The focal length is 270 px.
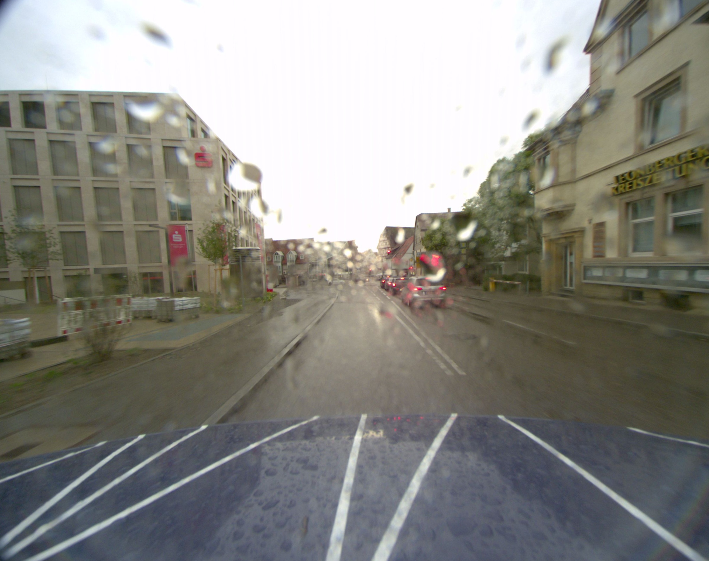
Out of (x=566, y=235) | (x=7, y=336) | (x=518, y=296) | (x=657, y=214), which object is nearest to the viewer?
(x=7, y=336)

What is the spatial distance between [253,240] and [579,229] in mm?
37382

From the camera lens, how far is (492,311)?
10626 mm

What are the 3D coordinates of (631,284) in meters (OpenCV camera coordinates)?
(9.71, 0.14, 8.92)

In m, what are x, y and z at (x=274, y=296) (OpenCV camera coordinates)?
(-5.28, 1.10, 18.12)

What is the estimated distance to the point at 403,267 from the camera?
2852 inches

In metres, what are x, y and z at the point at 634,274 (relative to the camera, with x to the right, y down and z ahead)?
(9.68, -0.21, 8.80)

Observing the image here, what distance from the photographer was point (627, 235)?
29.9ft

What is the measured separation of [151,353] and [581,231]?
50.5ft

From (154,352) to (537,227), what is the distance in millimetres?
24494

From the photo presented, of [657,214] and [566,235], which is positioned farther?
[566,235]

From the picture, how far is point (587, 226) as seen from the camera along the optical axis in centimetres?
1079

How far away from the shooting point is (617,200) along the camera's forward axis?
9.38 meters

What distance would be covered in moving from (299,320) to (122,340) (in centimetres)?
539

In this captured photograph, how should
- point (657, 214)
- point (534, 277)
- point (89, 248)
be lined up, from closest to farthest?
point (657, 214) < point (534, 277) < point (89, 248)

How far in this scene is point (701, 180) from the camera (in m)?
6.85

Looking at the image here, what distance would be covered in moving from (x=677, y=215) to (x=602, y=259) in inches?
107

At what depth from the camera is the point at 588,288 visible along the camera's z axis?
10803 mm

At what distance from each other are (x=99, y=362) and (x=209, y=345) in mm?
2068

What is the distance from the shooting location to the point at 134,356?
5688mm

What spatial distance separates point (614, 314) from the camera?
826cm

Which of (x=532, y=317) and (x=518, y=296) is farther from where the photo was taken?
(x=518, y=296)

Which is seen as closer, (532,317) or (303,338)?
(303,338)
